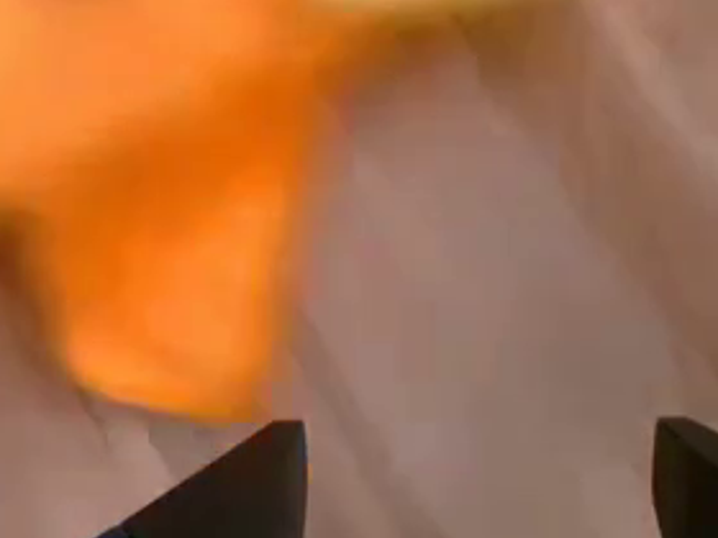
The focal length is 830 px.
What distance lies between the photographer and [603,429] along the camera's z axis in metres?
0.207

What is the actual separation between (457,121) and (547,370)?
0.250 ft

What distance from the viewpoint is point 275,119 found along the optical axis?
0.768 ft

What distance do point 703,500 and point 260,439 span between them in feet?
0.165

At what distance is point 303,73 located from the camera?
23.7 centimetres

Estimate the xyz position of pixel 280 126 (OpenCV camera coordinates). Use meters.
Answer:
(-0.021, -0.039, 0.235)

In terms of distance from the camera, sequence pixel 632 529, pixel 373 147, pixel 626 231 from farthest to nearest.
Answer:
pixel 373 147 → pixel 626 231 → pixel 632 529

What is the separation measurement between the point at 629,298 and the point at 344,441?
0.084 meters

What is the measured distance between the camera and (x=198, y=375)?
0.223 meters

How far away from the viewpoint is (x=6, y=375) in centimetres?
24.6

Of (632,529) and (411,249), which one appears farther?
(411,249)

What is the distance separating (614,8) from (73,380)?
0.189 m

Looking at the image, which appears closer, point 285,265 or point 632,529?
point 632,529

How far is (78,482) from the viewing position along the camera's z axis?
232 millimetres

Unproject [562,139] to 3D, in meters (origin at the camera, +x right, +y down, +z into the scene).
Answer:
(0.058, -0.036, 0.231)

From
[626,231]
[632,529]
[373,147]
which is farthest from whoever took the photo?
[373,147]

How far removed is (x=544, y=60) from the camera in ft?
0.786

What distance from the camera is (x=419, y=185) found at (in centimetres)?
23.6

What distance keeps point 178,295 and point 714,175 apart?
148 millimetres

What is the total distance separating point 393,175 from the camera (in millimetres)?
239

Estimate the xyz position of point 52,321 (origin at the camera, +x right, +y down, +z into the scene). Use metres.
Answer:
(-0.085, 0.015, 0.238)

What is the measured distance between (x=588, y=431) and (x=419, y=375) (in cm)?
4.6

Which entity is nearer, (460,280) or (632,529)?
(632,529)
